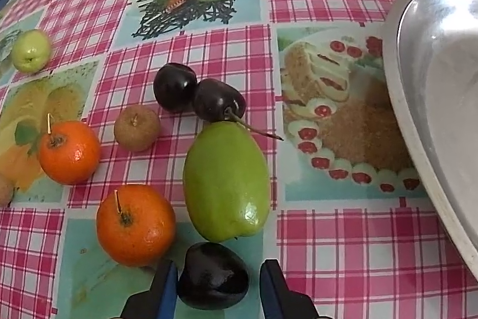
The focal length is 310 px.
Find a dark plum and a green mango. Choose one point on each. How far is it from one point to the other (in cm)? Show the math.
Dark plum: pixel (212, 274), depth ≈ 11.7 cm
Green mango: pixel (226, 183), depth ≈ 11.8 cm
Gap across the image ≈ 3.6 cm
Depth gap = 11.8 - 11.7 = 0.1 cm
Straight-line distance = √(gap across the image² + depth gap²) = √(3.6² + 0.1²) = 3.6 cm
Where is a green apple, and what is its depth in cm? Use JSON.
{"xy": [31, 49], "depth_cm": 20.4}
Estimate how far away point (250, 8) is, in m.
0.190
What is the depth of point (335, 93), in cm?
15.2
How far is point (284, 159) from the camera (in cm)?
14.7
